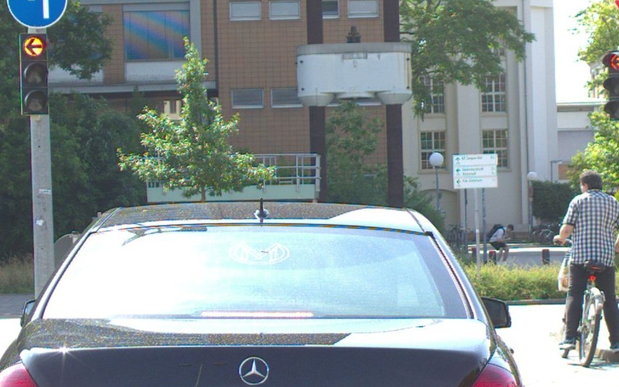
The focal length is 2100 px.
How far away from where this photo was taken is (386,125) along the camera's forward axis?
246 ft

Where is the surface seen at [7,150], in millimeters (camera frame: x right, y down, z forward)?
(-8633, -1221, 59896)

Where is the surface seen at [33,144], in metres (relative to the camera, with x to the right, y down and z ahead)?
(-7.98, -1.41, 60.68)

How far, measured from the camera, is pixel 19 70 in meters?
59.6

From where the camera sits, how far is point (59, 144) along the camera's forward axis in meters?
60.8

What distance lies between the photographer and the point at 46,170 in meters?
60.5

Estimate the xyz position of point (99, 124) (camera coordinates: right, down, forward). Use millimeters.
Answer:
(-6703, -2189, 66874)

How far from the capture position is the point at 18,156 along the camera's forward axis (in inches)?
2360

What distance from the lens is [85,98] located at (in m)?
71.3

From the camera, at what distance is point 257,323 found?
256 inches

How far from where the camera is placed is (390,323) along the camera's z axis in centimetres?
662

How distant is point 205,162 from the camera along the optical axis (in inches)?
1950
